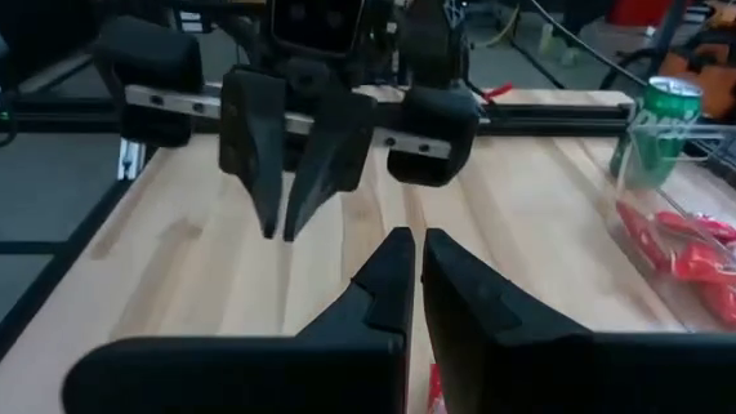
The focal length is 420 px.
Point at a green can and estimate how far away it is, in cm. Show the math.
Position in the image: (669, 107)
Edge pixels: (631, 185), (683, 80)
Span in the image = √((683 - 631)² + (185 - 80)²) = 117 px
True span ≈ 13.0 cm
Depth = focal length · true span / span in the image = 420 · 13.0 / 117 = 46.7 cm
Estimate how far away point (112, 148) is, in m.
0.532
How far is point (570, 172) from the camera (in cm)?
53.6
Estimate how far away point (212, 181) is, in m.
0.479
